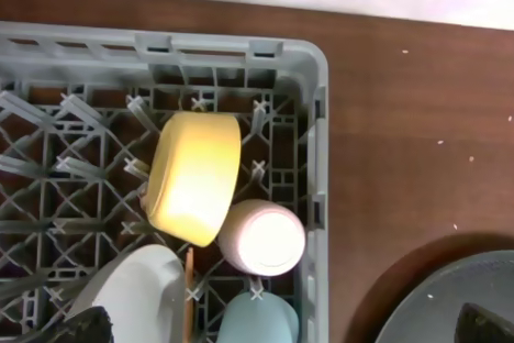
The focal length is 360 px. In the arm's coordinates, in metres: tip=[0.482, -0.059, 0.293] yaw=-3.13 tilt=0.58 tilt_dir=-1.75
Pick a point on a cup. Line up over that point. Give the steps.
Cup: at (257, 336)
Spot straight below the gripper: (254, 267)
Error right in the picture ≈ 0.004 m
Error up in the picture ≈ -0.057 m
Picture right, in the arm's axes = (cos(yaw), sin(yaw)) = (cos(-3.13), sin(-3.13)) = (-1.000, -0.012)
Picture up, in the arm's axes = (-sin(yaw), cos(yaw)) = (0.012, -1.000)
Move = error right · picture right + error up · picture up = 0.004 · (-1.000, -0.012) + (-0.057) · (0.012, -1.000) = (-0.005, 0.057) m
New position = tip + move = (0.482, -0.059) + (-0.005, 0.057) = (0.477, -0.002) m
Distance to move = √((-0.005)² + 0.057²) = 0.057 m
Lined up to begin with (within 0.02 m)? 0.057 ≥ 0.02, so no
